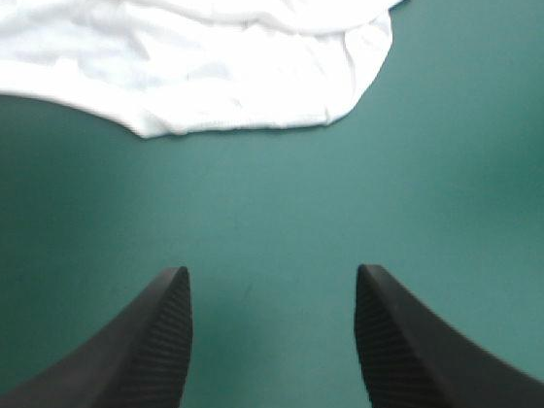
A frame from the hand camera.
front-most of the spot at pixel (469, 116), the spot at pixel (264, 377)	The spot at pixel (264, 377).
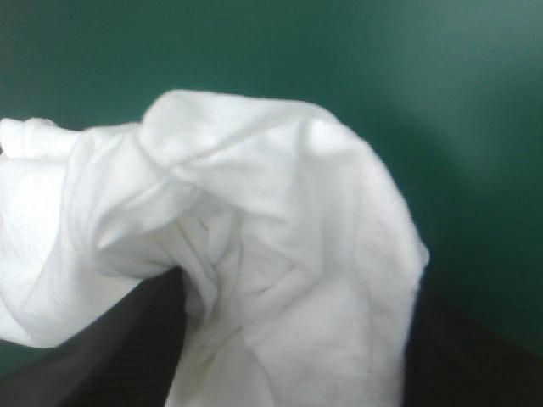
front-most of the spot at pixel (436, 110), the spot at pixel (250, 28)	The spot at pixel (436, 110).
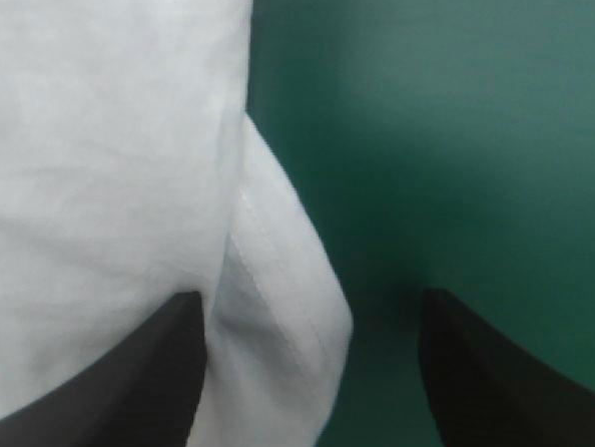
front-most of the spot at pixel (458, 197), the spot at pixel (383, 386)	The spot at pixel (458, 197).
